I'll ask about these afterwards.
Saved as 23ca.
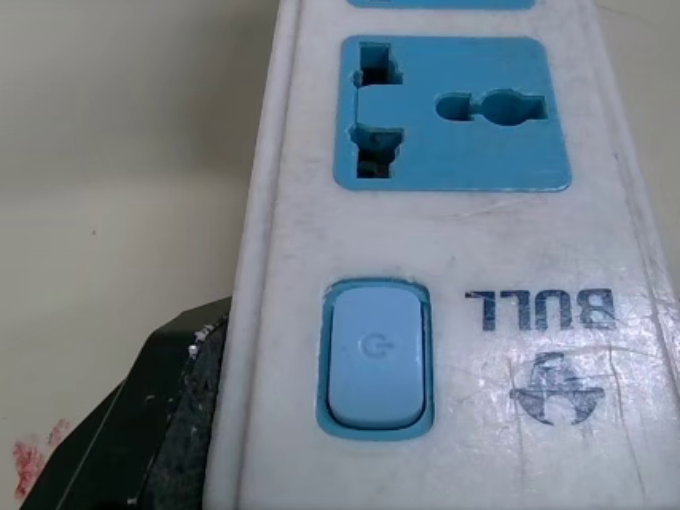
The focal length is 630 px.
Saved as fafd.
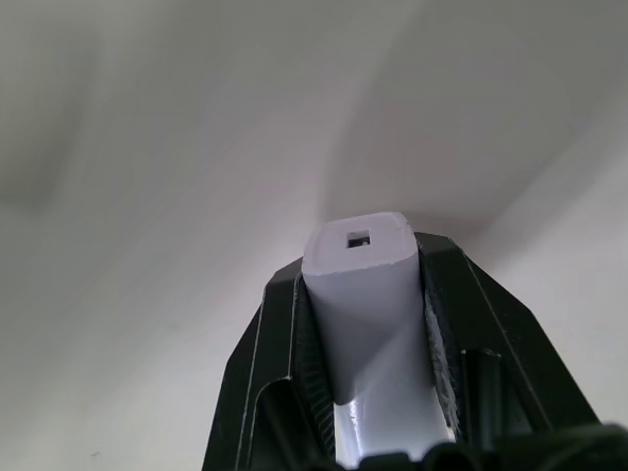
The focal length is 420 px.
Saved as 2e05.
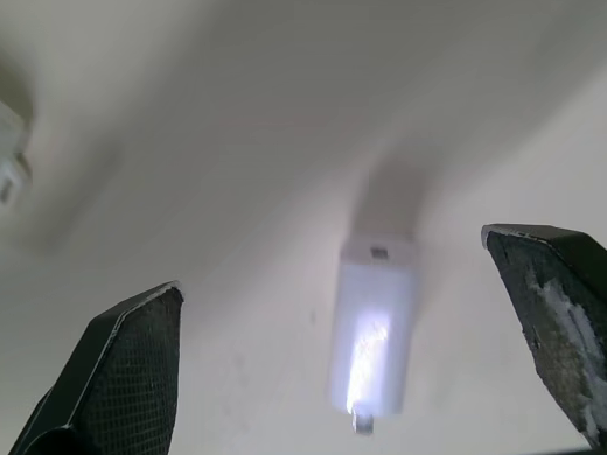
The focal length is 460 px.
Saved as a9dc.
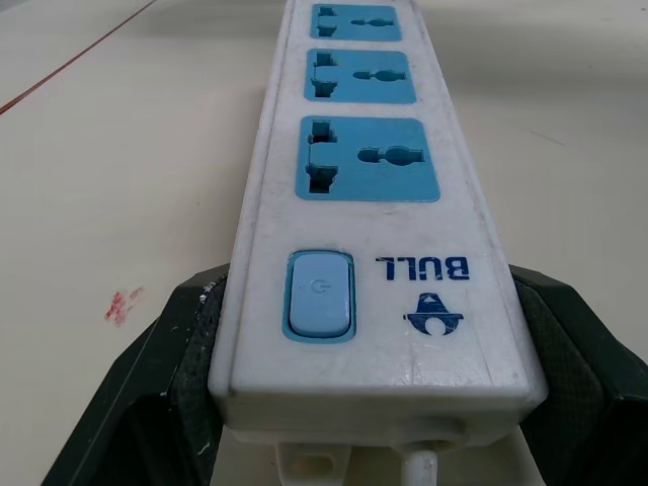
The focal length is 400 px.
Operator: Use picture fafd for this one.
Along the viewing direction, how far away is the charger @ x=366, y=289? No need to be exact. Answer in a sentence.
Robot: Seen from the camera, the charger @ x=366, y=289 lies at a depth of 7 centimetres.
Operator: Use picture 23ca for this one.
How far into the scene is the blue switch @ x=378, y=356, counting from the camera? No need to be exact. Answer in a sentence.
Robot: The z-distance from the camera to the blue switch @ x=378, y=356 is 7 centimetres.
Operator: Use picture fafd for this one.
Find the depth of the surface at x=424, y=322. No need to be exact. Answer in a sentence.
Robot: Seen from the camera, the surface at x=424, y=322 lies at a depth of 8 centimetres.
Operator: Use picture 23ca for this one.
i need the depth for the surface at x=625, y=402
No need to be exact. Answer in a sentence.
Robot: Seen from the camera, the surface at x=625, y=402 lies at a depth of 7 centimetres.
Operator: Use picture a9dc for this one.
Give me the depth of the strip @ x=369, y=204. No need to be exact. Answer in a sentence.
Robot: The depth at the strip @ x=369, y=204 is 9 centimetres.
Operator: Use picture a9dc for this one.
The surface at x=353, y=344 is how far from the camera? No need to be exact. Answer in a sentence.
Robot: The camera is separated from the surface at x=353, y=344 by 7 centimetres.
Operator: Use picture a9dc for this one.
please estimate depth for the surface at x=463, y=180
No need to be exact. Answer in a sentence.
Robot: Measured from the camera, the surface at x=463, y=180 is 9 centimetres away.
